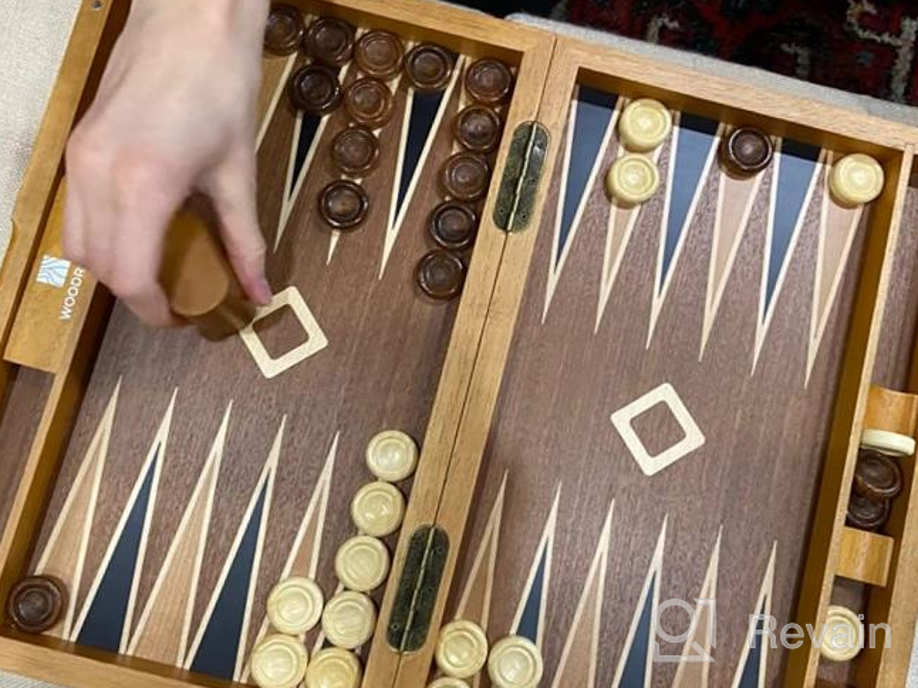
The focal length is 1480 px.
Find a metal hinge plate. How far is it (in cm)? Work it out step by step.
Position in the image: (418, 590)
Edge pixels: (402, 651), (434, 526)
Span in pixels = √((434 − 402)² + (651 − 526)²) = 129 px
Real span ≈ 6.1 cm
Distance from the camera = focal length × real span / span in pixels = 1480 × 6.1 / 129 = 70.0 cm
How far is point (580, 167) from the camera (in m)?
0.765
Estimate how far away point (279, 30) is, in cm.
75.7
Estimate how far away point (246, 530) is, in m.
0.736
